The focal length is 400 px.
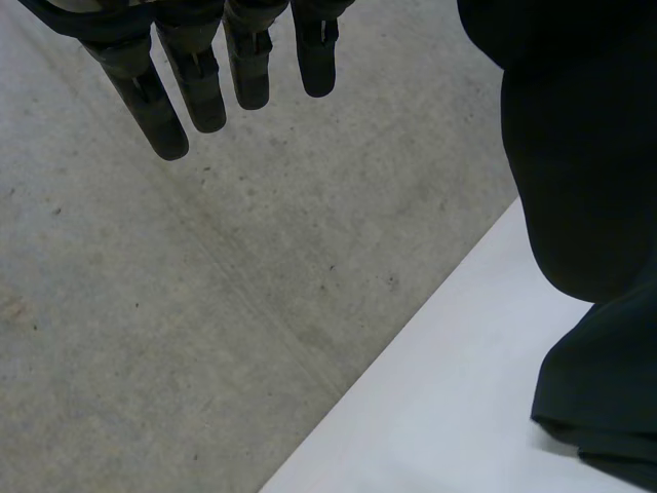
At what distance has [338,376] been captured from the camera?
2.176ft

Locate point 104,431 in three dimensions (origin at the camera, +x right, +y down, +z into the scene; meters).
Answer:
(-0.297, 0.240, 0.527)

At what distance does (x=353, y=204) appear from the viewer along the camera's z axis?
0.74 meters

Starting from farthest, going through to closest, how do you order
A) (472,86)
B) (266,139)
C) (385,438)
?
1. (472,86)
2. (266,139)
3. (385,438)

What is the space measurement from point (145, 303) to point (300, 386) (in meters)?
0.27

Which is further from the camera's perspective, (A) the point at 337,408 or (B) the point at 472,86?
(B) the point at 472,86

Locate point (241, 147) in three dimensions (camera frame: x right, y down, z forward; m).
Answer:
(-0.150, -0.175, 0.686)

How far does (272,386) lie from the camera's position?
0.62 metres

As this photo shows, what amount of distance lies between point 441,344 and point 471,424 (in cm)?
18.8

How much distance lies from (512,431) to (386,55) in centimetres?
76.9

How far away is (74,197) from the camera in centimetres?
57.3

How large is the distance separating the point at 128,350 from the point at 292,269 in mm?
268

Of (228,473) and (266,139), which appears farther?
(266,139)

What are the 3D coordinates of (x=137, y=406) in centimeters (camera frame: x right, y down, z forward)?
(-26.3, 21.4, 54.7)

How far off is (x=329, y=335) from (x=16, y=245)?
464 mm

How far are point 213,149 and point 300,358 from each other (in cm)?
37.2

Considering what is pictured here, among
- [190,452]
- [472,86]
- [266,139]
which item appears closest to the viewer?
[190,452]

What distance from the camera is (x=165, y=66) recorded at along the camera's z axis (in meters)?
0.66

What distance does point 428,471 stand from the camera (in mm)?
364

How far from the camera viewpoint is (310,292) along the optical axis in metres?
0.68

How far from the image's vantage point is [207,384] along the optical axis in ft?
1.93

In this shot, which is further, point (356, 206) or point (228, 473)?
point (356, 206)

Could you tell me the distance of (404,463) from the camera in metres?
0.40
